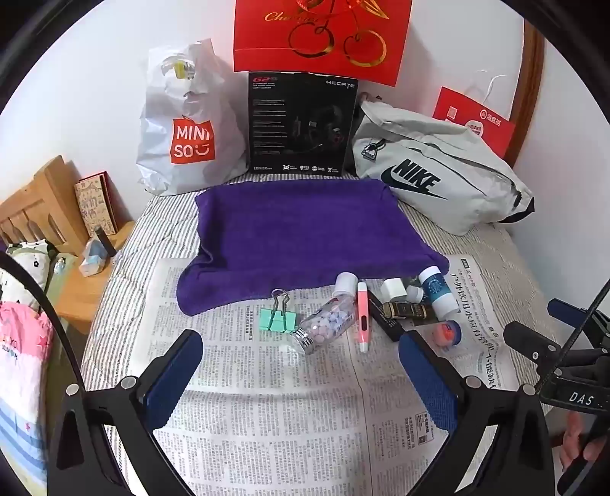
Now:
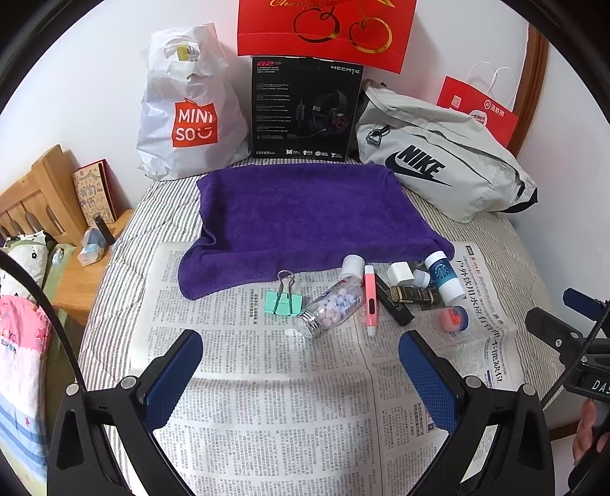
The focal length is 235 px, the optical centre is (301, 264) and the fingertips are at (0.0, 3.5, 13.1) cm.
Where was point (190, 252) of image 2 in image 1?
[188, 269]
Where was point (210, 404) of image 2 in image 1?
[207, 415]
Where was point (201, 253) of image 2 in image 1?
[198, 271]
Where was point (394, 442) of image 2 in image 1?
[384, 455]
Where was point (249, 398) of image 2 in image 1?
[244, 410]
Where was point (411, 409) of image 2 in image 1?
[402, 422]
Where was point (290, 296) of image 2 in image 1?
[284, 313]
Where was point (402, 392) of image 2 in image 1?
[392, 406]
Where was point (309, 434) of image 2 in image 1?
[301, 445]
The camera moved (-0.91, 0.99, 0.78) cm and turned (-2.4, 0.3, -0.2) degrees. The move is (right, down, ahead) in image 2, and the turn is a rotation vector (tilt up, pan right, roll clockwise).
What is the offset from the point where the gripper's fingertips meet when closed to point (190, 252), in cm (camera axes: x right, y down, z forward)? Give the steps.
In image 1: (188, 269)
Lens distortion: small
With the camera's turn undone = (188, 269) rotated by (2.4, -0.3, 0.2) degrees = (186, 259)
Disparity in y = 259 - 252 = 7 px, too small to triangulate
Estimated depth ≈ 26.0 cm
Right of the camera ≈ -13.3 cm
Down from the camera ≈ -1.5 cm
Offset = (right, down, depth) - fingertips = (-13.3, -1.5, 26.0) - (0.0, 3.5, 13.1) = (-13.3, -5.0, 12.9) cm
Between the fingers? no
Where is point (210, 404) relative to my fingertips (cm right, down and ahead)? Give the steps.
In image 1: (207, 415)
Lens distortion: too large to triangulate
Estimated depth ≈ 18.6 cm
Right of the camera ≈ -8.8 cm
Down from the camera ≈ 13.5 cm
Offset = (right, down, depth) - fingertips = (-8.8, 13.5, 18.6) - (0.0, 3.5, 13.1) = (-8.8, 10.0, 5.5) cm
Between the fingers? no
